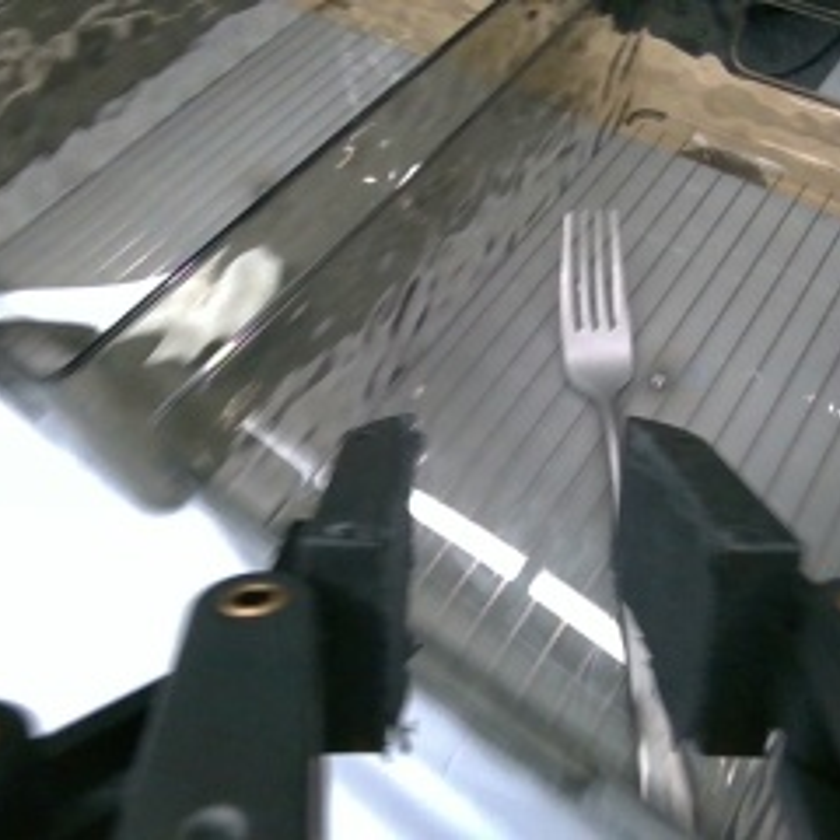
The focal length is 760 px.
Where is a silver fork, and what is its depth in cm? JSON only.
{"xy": [596, 334], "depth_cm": 26.4}
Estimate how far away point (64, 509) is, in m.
0.245
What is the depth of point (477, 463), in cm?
24.4
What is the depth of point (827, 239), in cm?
28.2
